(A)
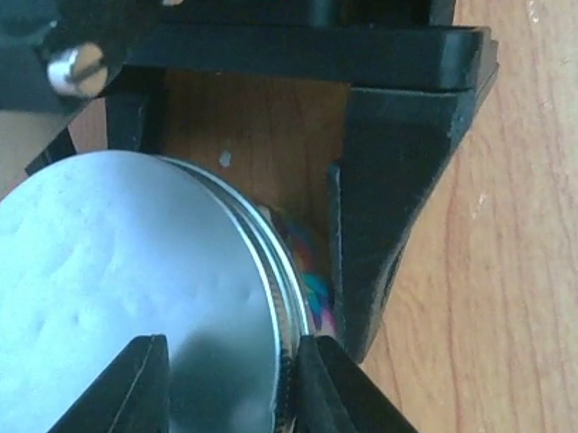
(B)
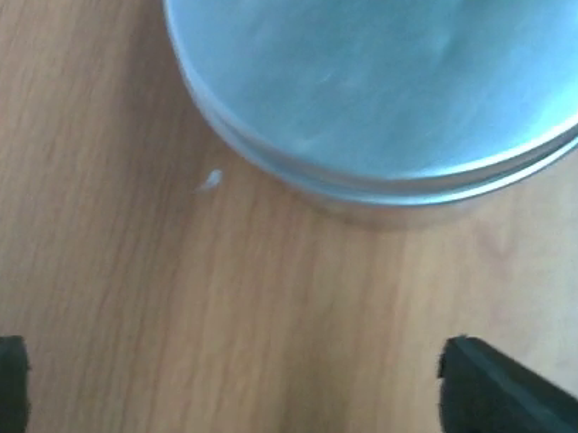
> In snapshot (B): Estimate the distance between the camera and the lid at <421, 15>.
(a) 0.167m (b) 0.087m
b
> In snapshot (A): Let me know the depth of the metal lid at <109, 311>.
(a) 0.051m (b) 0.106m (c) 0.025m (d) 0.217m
b
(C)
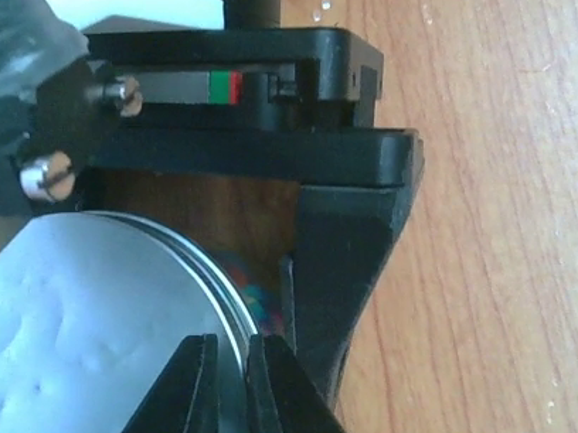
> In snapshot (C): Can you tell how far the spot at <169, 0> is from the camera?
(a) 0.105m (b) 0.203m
a
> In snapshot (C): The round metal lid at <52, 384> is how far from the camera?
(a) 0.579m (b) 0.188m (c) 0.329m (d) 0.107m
d
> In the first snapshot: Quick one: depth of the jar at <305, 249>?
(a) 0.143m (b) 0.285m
a
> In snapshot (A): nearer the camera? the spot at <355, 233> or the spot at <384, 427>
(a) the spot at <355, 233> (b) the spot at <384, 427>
b
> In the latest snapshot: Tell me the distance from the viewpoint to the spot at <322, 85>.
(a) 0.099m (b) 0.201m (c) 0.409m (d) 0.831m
a
